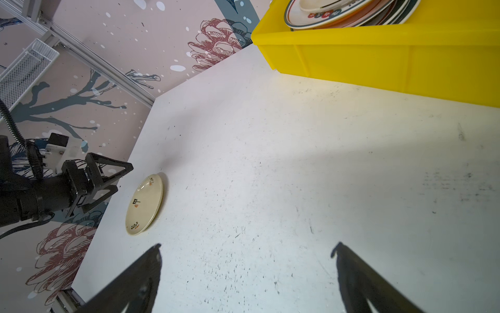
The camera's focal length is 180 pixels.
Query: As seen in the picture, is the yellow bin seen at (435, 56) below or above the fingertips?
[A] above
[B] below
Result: A
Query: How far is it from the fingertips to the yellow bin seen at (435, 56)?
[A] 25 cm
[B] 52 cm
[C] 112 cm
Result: A
